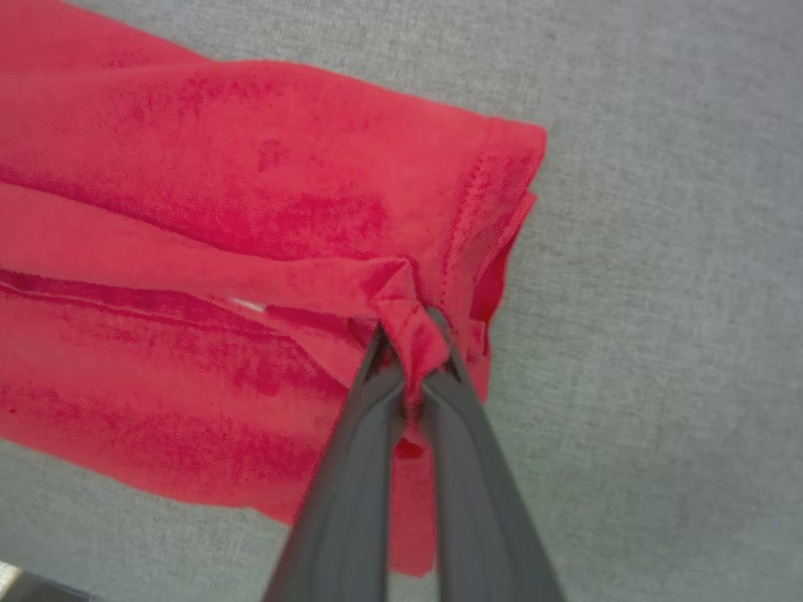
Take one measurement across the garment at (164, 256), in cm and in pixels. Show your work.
Physical span: about 13.4 cm
Endpoints: (108, 475), (214, 62)
Span in pixels = sqrt((214 - 108)^2 + (475 - 62)^2) = 426 px
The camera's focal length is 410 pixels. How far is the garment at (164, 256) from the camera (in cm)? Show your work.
Distance from the camera = focal length * physical span / span in pixels = 410 * 13.4 / 426 = 12.9 cm
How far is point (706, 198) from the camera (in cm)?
13.4
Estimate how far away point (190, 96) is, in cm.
12.0
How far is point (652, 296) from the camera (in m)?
0.13
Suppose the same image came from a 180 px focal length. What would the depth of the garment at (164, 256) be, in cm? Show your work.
Distance from the camera = focal length * physical span / span in pixels = 180 * 13.4 / 426 = 5.7 cm
